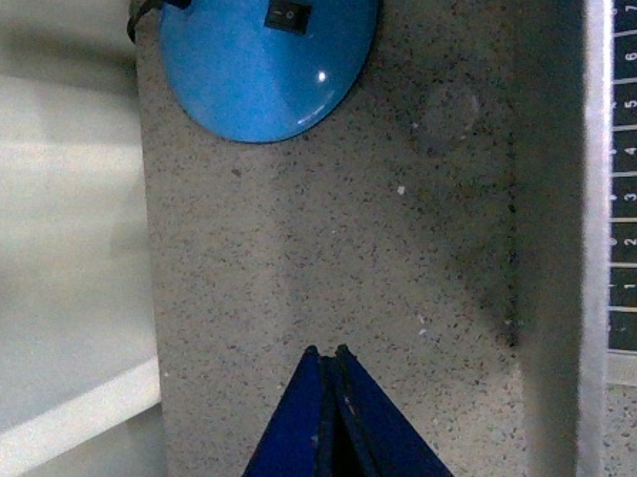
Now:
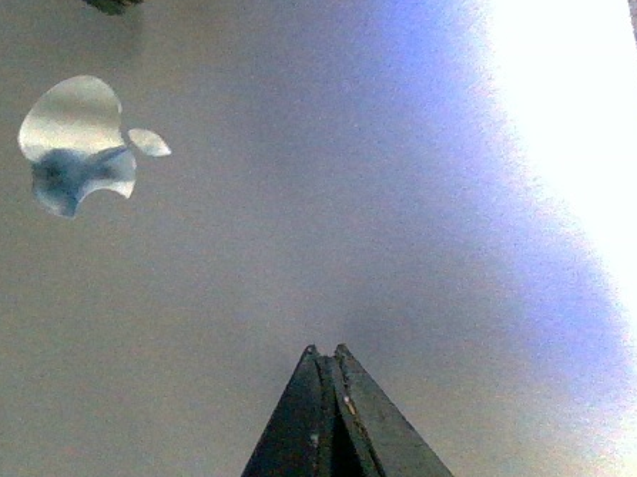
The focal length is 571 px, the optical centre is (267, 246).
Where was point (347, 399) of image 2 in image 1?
on the gripper
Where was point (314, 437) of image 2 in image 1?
on the gripper
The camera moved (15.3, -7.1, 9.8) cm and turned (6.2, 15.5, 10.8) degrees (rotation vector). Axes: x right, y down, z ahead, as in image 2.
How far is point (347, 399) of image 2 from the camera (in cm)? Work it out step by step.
Same point in image 1: it moves with the camera, so can't triangulate
Depth ≈ 8.3 cm
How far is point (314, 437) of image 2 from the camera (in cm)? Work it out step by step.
Same point in image 1: it moves with the camera, so can't triangulate
Depth ≈ 7.5 cm
